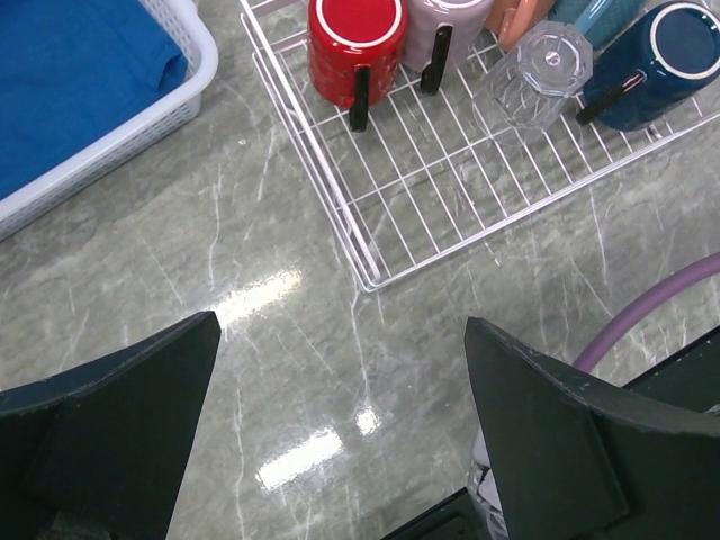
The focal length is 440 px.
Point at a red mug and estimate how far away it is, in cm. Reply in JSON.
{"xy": [356, 39], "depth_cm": 35.3}
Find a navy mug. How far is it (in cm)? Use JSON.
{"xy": [664, 61], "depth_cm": 37.3}
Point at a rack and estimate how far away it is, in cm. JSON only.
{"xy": [421, 186], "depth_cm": 48.1}
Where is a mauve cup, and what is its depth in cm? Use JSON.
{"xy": [443, 30], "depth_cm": 37.0}
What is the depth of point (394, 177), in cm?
48.0
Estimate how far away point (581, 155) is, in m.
0.50
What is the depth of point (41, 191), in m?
0.34
